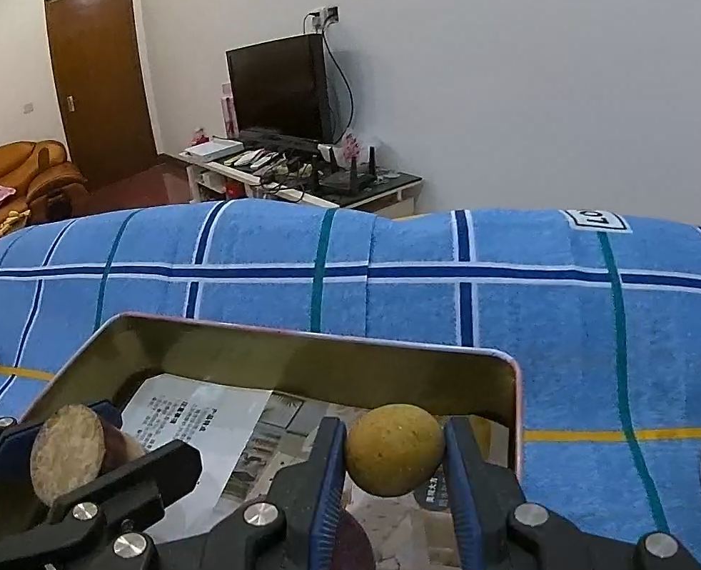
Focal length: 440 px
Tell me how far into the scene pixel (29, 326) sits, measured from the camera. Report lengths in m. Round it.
approx. 0.27 metres

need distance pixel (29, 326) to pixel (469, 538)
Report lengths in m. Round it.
approx. 0.34 metres

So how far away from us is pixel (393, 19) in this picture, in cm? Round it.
approx. 132 centimetres

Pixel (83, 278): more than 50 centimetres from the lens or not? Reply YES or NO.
NO

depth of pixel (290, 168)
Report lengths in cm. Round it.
approx. 166 centimetres

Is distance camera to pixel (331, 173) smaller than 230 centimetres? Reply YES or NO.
YES

